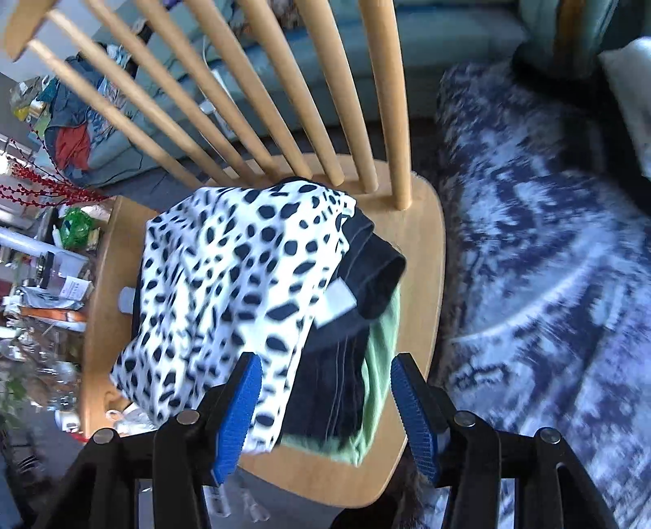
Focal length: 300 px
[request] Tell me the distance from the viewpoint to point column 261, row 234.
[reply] 22.6 centimeters
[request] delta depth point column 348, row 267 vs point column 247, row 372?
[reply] 18.3 centimeters
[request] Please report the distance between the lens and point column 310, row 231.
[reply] 22.7 centimeters
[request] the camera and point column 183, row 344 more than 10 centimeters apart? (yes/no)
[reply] yes
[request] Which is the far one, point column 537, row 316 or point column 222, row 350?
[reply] point column 537, row 316
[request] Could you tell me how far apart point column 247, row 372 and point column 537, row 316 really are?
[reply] 31.6 centimeters
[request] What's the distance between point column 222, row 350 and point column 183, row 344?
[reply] 4.2 centimeters
